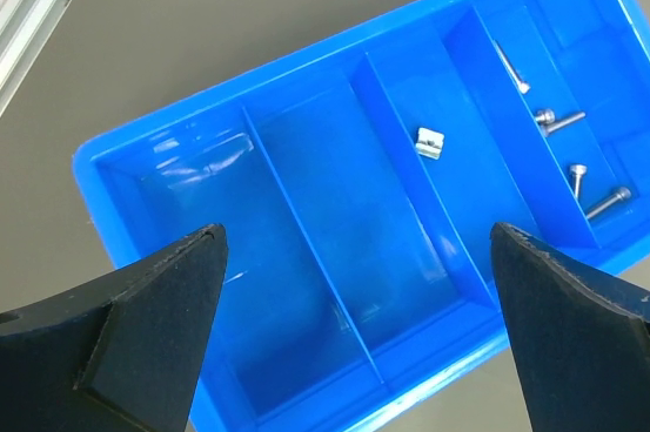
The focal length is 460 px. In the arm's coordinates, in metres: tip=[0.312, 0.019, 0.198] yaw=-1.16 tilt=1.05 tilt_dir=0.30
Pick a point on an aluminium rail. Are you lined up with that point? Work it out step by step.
Aluminium rail: pixel (19, 22)
Going straight down, the gripper lands at: (317, 244)
Offset right in the picture: about -0.216 m
Offset up in the picture: about 0.162 m
Picture right, in the arm's axes = (cos(yaw), sin(yaw)) = (cos(-1.16), sin(-1.16)) = (0.399, -0.917)
Picture up, in the arm's axes = (-sin(yaw), cos(yaw)) = (0.917, 0.399)
Move = offset right * picture right + offset up * picture up = -0.216 * (0.399, -0.917) + 0.162 * (0.917, 0.399) = (0.062, 0.263) m
Goal = tip + move = (0.312, 0.019) + (0.062, 0.263) = (0.374, 0.282) m
Length of the move = sqrt(0.062^2 + 0.263^2) = 0.270 m
Lined up (within 0.02 m)? 0.270 >= 0.02, so no
